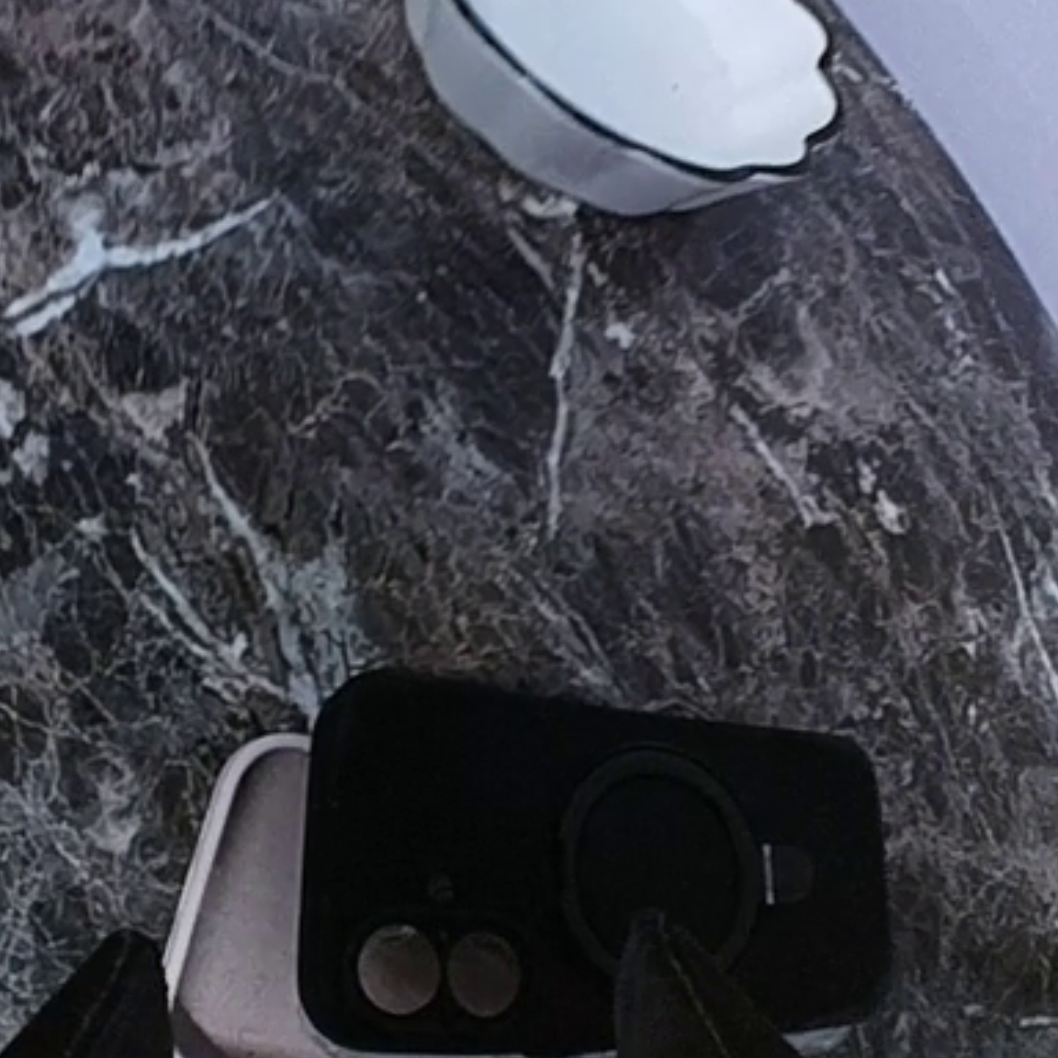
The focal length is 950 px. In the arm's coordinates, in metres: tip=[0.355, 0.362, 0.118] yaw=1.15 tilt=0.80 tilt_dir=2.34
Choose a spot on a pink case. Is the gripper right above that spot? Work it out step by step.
Pink case: at (241, 951)
Going straight down, the gripper lands at: (233, 881)
Gap right in the picture ≈ 0.002 m
Gap up in the picture ≈ -0.016 m
Picture right, in the arm's axes = (cos(yaw), sin(yaw)) = (cos(1.15), sin(1.15)) = (0.408, 0.913)
Picture up, in the arm's axes = (-sin(yaw), cos(yaw)) = (-0.913, 0.408)
Move = gap right × picture right + gap up × picture up = 0.002 × (0.408, 0.913) + (-0.016) × (-0.913, 0.408) = (0.015, -0.005) m
Target = tip + move = (0.355, 0.362) + (0.015, -0.005) = (0.370, 0.357) m
Length of the move = √(0.015² + (-0.005)²) = 0.016 m
Lined up (within 0.02 m)? 0.016 < 0.02, so yes
